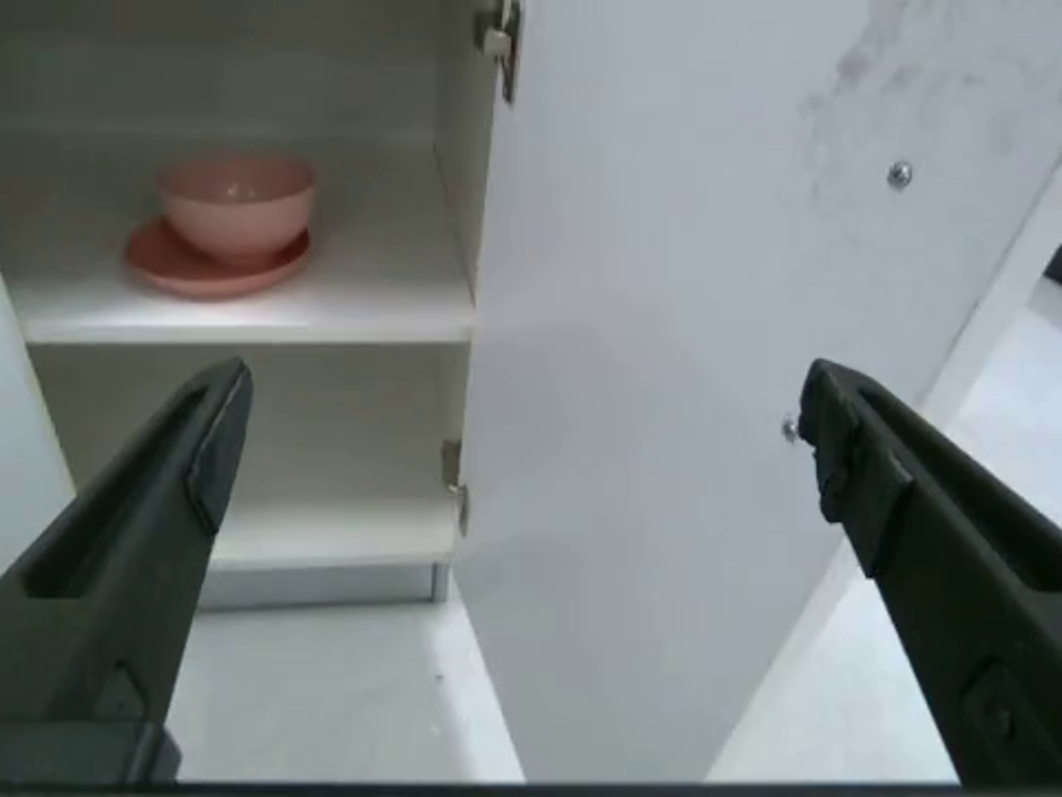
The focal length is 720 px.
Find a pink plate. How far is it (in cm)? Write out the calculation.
Pixel: (215, 264)
Opposite edges: (124, 251), (296, 273)
Size in pixels = √((296 − 124)² + (273 − 251)²) = 173 px
True size ≈ 14.9 cm
Depth = focal length × true size / size in pixels = 720 × 14.9 / 173 = 62.0 cm
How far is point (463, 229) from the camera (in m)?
0.684
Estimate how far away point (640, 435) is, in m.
0.369
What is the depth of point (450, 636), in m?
0.807
